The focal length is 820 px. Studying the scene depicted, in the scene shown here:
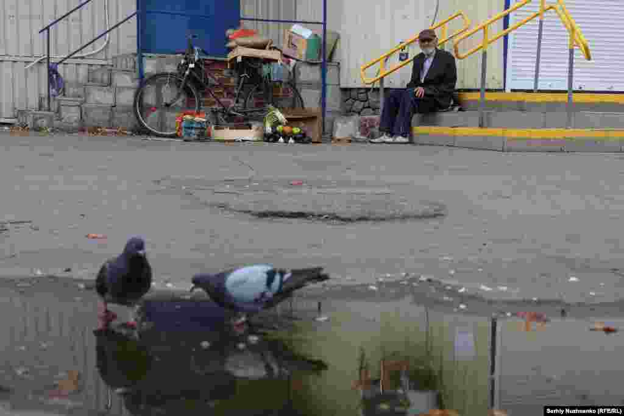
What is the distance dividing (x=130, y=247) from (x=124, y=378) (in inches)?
25.7

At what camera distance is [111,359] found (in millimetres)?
3041

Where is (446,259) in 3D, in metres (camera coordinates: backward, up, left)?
(-4.60, -0.29, -0.76)

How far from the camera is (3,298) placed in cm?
375

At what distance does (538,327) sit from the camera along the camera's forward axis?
3.58 m

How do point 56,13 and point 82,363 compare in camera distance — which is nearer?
point 82,363

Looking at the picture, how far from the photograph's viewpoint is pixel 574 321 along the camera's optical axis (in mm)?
3668

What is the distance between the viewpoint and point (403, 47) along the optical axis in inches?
489

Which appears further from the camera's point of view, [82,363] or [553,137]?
[553,137]

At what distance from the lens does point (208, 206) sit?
226 inches

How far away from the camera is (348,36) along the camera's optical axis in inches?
514

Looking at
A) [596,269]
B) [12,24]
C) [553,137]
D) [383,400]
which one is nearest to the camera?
[383,400]

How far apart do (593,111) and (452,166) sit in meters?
4.49

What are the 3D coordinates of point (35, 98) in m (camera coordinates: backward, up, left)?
(-12.44, 1.66, 4.19)

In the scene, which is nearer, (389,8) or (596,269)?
(596,269)

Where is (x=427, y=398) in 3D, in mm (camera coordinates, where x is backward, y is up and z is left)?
(-2795, -647, -393)

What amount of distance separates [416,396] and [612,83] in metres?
11.0

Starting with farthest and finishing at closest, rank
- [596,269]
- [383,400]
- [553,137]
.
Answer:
1. [553,137]
2. [596,269]
3. [383,400]

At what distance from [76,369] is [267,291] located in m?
0.79

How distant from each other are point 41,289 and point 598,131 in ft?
27.2

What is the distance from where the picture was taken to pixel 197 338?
10.8ft

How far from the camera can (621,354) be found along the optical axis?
326 centimetres

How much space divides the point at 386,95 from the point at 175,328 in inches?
370
